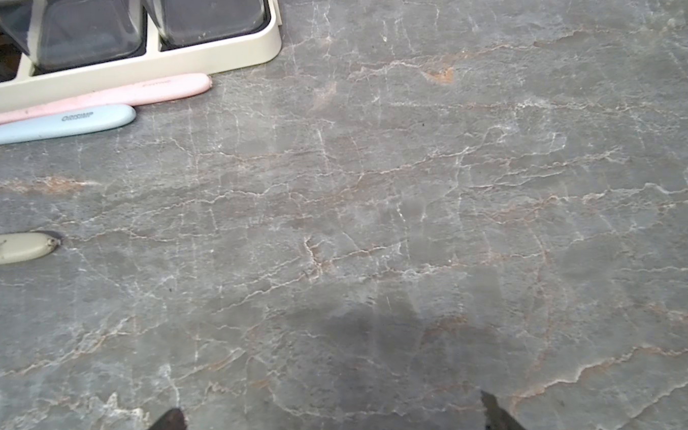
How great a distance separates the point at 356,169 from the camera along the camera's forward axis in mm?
201

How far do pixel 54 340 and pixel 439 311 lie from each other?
18.9 centimetres

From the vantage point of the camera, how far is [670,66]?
23.5 centimetres

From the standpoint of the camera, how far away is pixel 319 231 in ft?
0.604

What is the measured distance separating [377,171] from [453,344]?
96 mm

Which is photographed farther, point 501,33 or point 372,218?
point 501,33

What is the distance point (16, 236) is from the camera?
0.567 feet

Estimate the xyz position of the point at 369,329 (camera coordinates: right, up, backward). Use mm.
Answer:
(12, -52, -163)

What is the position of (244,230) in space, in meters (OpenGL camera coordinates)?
(-0.054, -0.008, -0.184)

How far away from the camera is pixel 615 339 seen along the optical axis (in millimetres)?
163

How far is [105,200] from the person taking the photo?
19.1cm

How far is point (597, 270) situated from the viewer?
177 mm

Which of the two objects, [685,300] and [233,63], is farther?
[233,63]

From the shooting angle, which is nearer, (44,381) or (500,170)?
(44,381)

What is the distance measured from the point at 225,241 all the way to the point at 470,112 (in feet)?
0.535

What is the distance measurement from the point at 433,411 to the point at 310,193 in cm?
11.9

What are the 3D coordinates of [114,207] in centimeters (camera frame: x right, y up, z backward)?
(-13.0, 0.4, -18.9)

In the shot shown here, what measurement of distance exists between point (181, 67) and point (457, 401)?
23.5 cm

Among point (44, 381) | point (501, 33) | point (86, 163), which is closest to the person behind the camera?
point (44, 381)

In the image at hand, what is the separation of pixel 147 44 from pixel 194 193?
101mm

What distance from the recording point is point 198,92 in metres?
0.220

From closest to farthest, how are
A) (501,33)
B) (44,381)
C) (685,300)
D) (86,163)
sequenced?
(44,381) → (685,300) → (86,163) → (501,33)

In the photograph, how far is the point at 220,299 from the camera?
0.168 m
